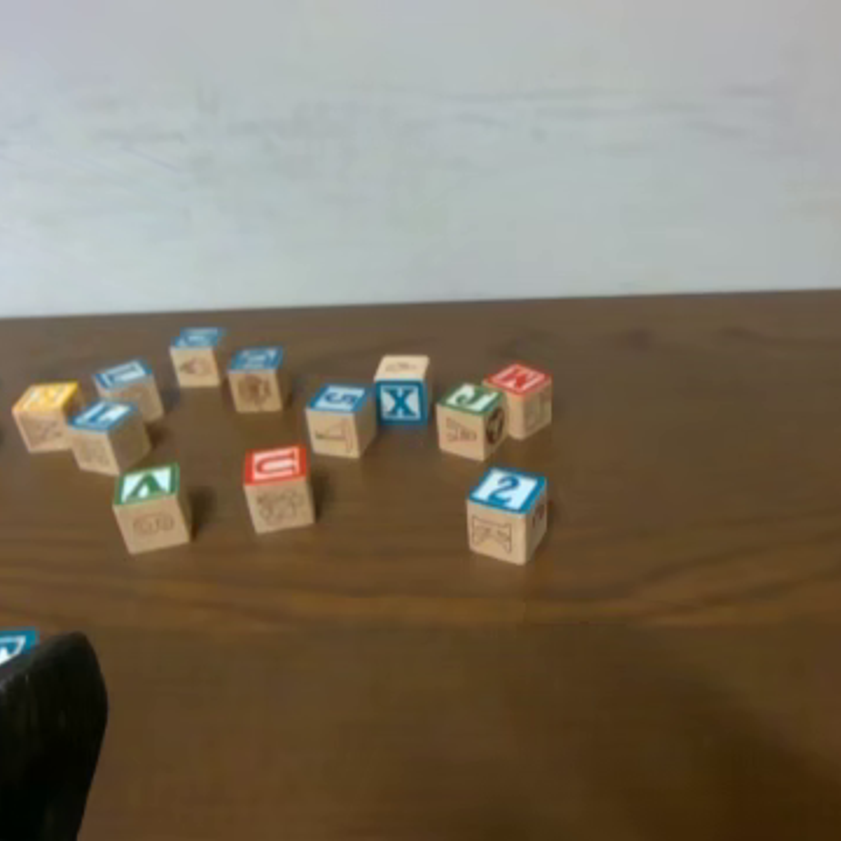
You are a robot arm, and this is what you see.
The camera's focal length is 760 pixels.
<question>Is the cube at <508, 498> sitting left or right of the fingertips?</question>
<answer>Right.</answer>
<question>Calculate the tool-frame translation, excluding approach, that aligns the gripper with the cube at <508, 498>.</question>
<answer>0.6 in to the right / 4.2 in down.</answer>
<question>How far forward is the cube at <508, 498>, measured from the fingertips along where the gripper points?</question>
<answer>9.0 in.</answer>
